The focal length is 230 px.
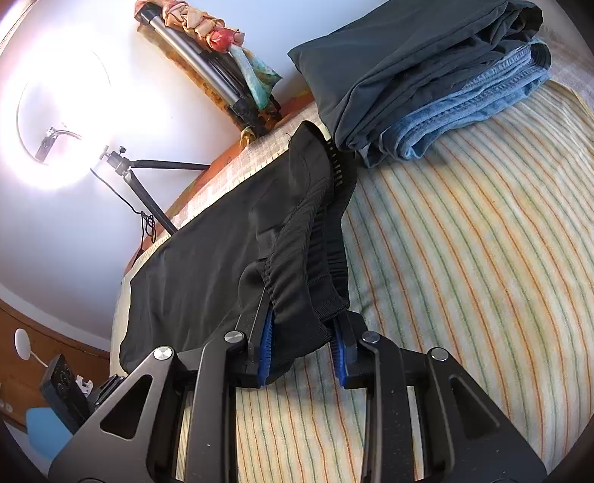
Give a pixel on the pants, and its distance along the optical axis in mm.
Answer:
[206, 266], 230 mm

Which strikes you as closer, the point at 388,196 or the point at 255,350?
the point at 255,350

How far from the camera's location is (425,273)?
0.12m

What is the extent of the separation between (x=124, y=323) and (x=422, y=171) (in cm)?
59.4

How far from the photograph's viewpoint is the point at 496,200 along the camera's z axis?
102 millimetres

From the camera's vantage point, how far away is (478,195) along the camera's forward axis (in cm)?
11.1

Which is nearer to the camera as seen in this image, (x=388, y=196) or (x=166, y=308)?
(x=388, y=196)

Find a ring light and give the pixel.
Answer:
[59, 109]

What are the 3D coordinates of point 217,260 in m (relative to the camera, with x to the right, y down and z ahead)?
(-0.079, 0.019, 0.222)

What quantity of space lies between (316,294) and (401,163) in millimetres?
127

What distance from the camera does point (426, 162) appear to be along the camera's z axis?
0.471 ft

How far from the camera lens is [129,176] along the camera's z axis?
0.31m

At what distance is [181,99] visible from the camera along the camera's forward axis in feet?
1.02

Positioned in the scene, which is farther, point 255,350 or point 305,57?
point 305,57

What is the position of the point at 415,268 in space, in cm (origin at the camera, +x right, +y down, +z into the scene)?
(7.0, 1.6, 12.4)

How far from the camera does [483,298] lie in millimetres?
91

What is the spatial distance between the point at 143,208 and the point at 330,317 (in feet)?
1.83

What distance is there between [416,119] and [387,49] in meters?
0.07

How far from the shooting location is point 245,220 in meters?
0.22
